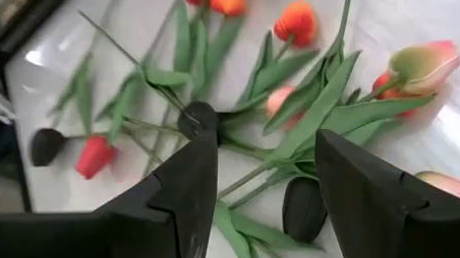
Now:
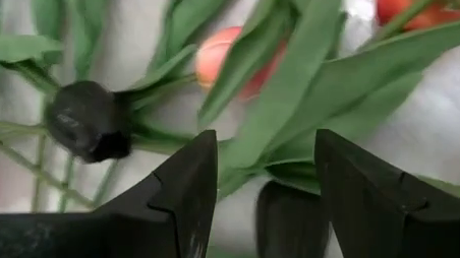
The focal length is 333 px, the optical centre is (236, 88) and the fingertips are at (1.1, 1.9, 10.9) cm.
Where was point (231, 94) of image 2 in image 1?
[281, 123]
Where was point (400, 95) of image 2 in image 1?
[371, 131]
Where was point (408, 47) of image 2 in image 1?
[379, 107]
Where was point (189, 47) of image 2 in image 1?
[264, 93]
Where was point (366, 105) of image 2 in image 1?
[353, 134]
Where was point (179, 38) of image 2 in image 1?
[259, 88]
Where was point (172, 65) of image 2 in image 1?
[252, 102]
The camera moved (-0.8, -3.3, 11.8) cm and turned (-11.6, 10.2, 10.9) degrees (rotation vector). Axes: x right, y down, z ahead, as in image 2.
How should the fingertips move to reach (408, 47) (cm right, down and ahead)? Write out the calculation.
In image 1: (379, 107)
Lens distortion: small
Without the rotation = (379, 107) rotated by (11.6, -10.2, -10.9) degrees = (310, 19)
Shift in x = 310 - 408 = -98 px
Pixels from centre = 310 - 236 = 74 px
Depth = (focal length · move right - pixels from centre · move ahead) / shift = (333 · (-0.8) - 74 · 11.8) / (-98) = (-266.4 - 873.2) / (-98) = -1139.6 / (-98) = 11.6 cm
Right of the camera = (x - centre x) · depth / focal length = (408 - 236) · 11.6 / 333 = 6.0 cm
Down from the camera = (y - centre y) · depth / focal length = (47 - 88) · 11.6 / 333 = -1.4 cm
Offset = (right, down, depth) - fingertips = (6.0, -1.4, 11.6) - (1.1, 1.9, 10.9) = (4.9, -3.3, 0.7) cm
Is that point where the fingertips would close? no
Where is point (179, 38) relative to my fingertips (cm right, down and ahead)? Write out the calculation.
In image 1: (259, 88)
Lens distortion: small
Without the rotation = (259, 88) rotated by (11.6, -10.2, -10.9) degrees = (193, 21)
Shift in y = 21 - 38 = -17 px
Pixels from centre = 21 - 88 = -67 px
Depth = (focal length · move down - pixels from centre · move ahead) / shift = (333 · (-3.3) - (-67) · 11.8) / (-17) = (-1098.9 - (-790.6)) / (-17) = -308.3 / (-17) = 18.1 cm
Right of the camera = (x - centre x) · depth / focal length = (179 - 236) · 18.1 / 333 = -3.1 cm
Down from the camera = (y - centre y) · depth / focal length = (38 - 88) · 18.1 / 333 = -2.7 cm
Offset = (right, down, depth) - fingertips = (-3.1, -2.7, 18.1) - (1.1, 1.9, 10.9) = (-4.2, -4.6, 7.2) cm
Is that point where the fingertips would close? no
